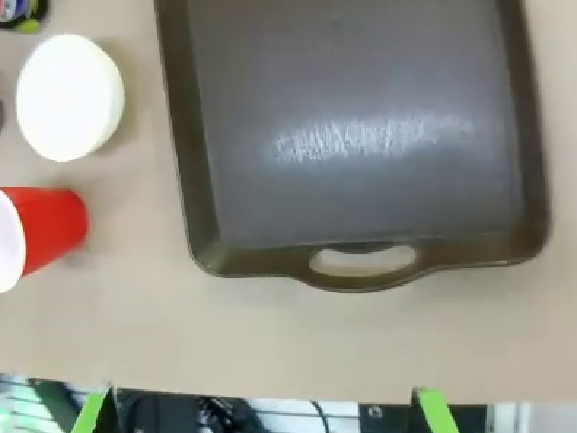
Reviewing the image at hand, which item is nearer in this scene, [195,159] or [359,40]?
[359,40]

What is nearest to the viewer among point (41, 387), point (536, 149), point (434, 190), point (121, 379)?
point (536, 149)

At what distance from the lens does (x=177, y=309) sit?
48.1 cm

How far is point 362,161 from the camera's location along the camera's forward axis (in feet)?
1.322

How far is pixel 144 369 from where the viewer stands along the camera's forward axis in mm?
504

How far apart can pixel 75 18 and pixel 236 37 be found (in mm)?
184

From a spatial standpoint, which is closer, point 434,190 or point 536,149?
point 536,149

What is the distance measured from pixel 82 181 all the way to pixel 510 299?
40.5 centimetres

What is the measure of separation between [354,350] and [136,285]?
8.54 inches

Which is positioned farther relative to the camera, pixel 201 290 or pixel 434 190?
pixel 201 290

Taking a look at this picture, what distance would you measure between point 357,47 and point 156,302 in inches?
11.52

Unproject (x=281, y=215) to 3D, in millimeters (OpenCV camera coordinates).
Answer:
(-5, -1, 431)

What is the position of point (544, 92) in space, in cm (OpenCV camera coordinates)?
(18.7, -9.3, 35.1)

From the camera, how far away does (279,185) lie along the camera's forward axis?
42.8cm

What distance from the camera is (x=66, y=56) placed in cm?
42.7

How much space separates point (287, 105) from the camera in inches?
16.37

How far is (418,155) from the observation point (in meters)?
0.389

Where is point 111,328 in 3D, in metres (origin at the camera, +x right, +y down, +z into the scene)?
(-0.180, 0.113, 0.511)

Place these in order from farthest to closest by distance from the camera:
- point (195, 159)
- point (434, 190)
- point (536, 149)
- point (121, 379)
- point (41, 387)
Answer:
point (41, 387) → point (121, 379) → point (195, 159) → point (434, 190) → point (536, 149)

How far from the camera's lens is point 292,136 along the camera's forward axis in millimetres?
418

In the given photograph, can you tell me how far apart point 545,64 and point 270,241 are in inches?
10.22

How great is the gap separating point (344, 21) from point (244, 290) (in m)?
0.240

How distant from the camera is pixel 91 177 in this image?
49.2 centimetres
